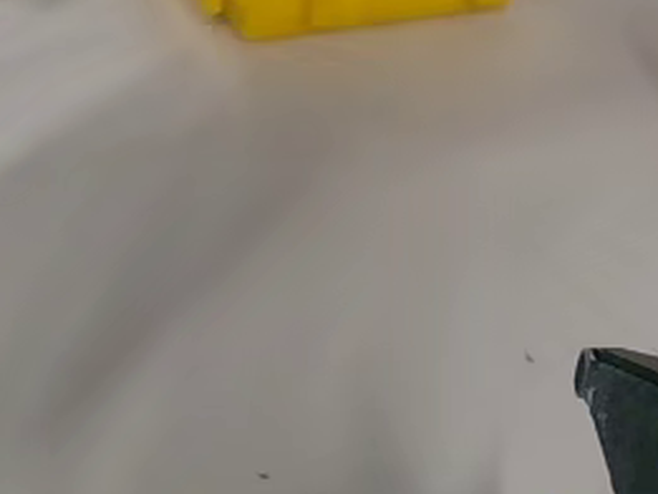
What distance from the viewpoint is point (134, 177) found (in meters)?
0.379

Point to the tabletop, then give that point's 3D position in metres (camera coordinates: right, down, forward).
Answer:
(36, 283), at (-0.098, 0.012, 0.325)

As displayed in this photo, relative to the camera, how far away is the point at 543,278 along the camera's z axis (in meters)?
0.358

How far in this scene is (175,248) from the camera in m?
0.347

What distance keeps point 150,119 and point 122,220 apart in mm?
70

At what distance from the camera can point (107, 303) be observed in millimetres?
322

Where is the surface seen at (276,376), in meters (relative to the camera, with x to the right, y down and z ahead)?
(-0.017, 0.040, 0.305)

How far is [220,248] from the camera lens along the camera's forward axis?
13.79 inches

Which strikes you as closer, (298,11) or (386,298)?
(386,298)

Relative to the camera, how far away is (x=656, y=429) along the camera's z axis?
0.093 meters

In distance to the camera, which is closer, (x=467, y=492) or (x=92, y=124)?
(x=467, y=492)

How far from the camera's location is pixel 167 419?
286 millimetres

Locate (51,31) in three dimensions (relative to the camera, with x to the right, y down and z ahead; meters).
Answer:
(-0.130, -0.101, 0.463)

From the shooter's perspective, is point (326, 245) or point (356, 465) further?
point (326, 245)

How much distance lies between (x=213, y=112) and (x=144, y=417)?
0.172 meters

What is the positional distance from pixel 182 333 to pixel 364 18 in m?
0.236

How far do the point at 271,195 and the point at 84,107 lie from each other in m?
0.097

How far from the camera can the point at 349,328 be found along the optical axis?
0.326 meters
